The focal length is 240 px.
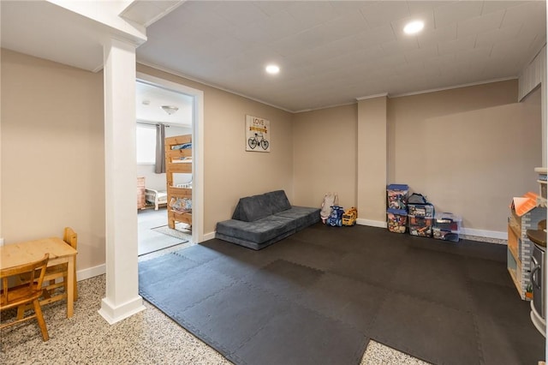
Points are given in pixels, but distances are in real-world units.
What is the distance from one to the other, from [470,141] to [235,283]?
469 cm

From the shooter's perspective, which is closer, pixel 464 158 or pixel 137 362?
pixel 137 362

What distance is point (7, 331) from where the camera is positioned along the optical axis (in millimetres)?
1923

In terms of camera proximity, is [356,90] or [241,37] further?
[356,90]

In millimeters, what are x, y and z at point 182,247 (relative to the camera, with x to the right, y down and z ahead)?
(-1508, 1069, 3951)

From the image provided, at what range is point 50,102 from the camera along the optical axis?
2.60 m

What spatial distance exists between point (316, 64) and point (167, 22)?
76.9 inches

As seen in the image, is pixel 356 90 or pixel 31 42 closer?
pixel 31 42

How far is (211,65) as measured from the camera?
11.2ft

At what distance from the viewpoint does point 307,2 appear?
2113mm

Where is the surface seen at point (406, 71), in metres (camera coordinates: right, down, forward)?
(2.04, -1.71, 3.68)

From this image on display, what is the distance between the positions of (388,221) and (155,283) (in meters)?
4.27

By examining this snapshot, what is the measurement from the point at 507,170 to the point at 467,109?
124 cm

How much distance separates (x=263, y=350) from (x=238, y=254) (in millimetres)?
1919

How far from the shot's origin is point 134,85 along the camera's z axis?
216cm

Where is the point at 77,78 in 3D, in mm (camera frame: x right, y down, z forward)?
(-2279, -1207, 2771)

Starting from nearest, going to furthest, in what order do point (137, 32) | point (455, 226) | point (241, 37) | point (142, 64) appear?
1. point (137, 32)
2. point (241, 37)
3. point (142, 64)
4. point (455, 226)

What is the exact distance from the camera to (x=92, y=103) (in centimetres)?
288

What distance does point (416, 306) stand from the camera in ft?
7.43

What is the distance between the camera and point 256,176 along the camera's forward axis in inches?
209

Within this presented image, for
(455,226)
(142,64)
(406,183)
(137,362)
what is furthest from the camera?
(406,183)

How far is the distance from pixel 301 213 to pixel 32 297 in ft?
13.6

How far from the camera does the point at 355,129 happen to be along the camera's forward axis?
5.53 meters
